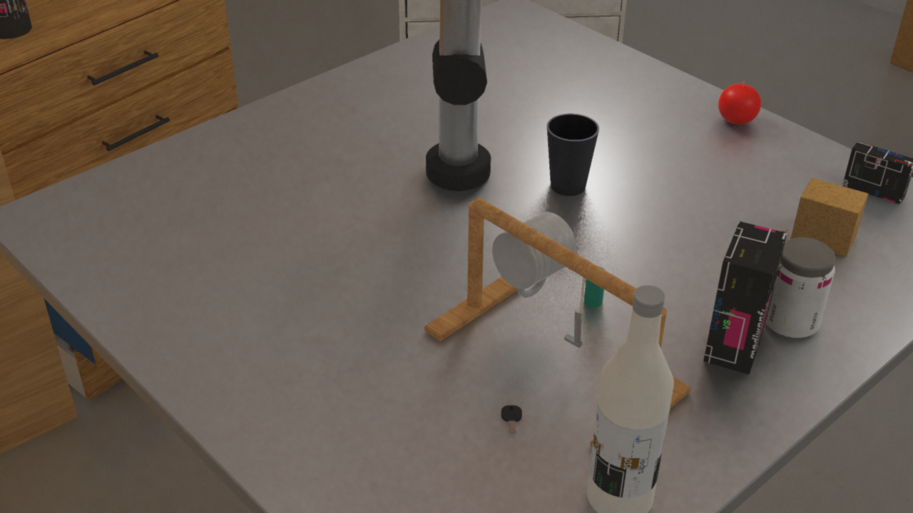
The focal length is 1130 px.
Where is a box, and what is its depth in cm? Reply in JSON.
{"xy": [744, 296], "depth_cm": 138.6}
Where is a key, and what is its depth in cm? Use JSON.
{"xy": [511, 416], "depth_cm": 139.0}
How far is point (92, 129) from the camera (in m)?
2.501
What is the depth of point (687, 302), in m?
1.565
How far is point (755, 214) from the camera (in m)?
1.729
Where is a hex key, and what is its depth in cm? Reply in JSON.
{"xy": [577, 330], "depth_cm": 139.9}
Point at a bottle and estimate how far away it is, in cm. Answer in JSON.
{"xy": [632, 414], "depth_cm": 116.3}
